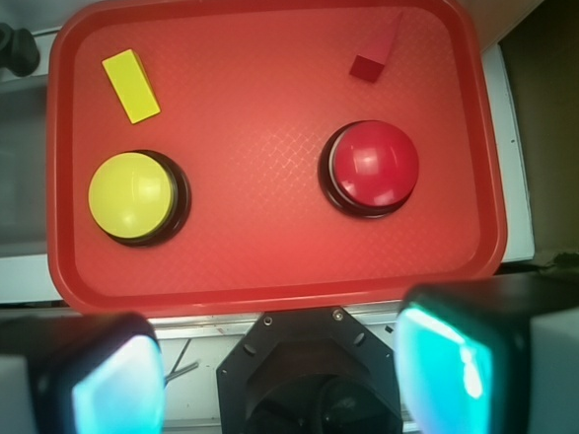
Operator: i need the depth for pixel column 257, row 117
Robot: approx. 11.8 inches
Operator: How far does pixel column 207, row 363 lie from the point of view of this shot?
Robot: approx. 11.9 inches
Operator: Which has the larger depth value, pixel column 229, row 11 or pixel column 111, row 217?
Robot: pixel column 229, row 11
